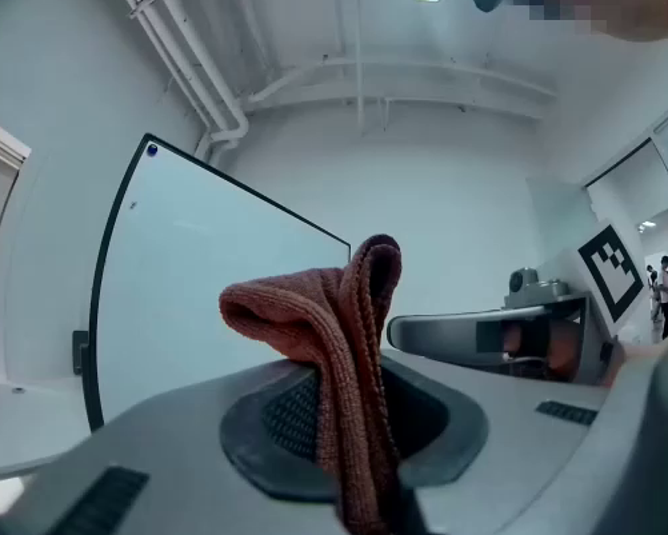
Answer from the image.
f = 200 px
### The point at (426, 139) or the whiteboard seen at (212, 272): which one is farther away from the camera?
point at (426, 139)

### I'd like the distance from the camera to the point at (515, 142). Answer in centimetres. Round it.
158

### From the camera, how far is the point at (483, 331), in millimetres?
98

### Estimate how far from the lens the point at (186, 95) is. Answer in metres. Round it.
1.17

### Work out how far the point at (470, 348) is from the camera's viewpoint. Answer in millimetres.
103

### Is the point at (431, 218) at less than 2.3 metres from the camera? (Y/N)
Y

